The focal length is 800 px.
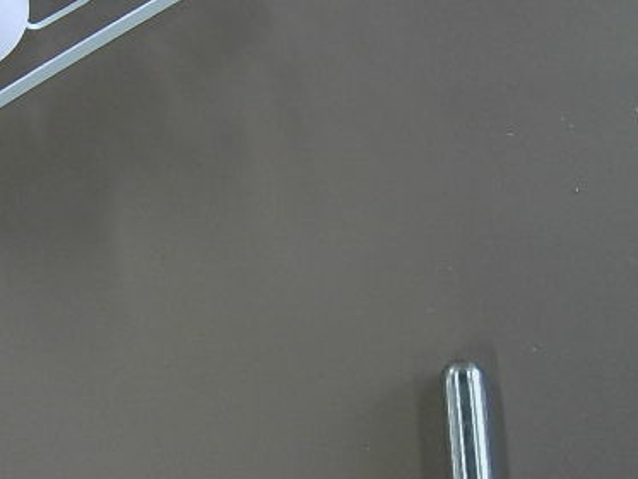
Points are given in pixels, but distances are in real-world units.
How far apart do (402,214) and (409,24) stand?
115mm

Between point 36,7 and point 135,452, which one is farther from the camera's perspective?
point 36,7

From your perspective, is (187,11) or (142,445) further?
(187,11)

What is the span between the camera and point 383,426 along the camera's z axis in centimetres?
44.8

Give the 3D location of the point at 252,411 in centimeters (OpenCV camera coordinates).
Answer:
(-3.8, 9.9, 45.3)

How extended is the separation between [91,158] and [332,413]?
20.9cm

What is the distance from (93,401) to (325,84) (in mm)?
231

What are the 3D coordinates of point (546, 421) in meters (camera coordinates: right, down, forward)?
(0.128, 0.103, 0.444)

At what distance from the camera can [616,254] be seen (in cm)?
45.7

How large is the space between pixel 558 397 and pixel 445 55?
210mm

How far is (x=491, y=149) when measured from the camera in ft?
1.54

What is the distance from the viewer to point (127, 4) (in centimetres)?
49.2

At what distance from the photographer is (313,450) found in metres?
0.45

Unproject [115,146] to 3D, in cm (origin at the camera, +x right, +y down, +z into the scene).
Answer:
(-12.2, -5.6, 48.1)

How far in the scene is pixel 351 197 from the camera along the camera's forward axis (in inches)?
18.48

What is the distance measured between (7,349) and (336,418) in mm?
197

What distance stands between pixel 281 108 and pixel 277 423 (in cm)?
18.5

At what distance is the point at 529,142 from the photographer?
1.540 feet

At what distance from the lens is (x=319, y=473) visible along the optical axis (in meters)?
0.45

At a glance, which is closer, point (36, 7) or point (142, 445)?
point (142, 445)

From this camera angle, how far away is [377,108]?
0.48 meters
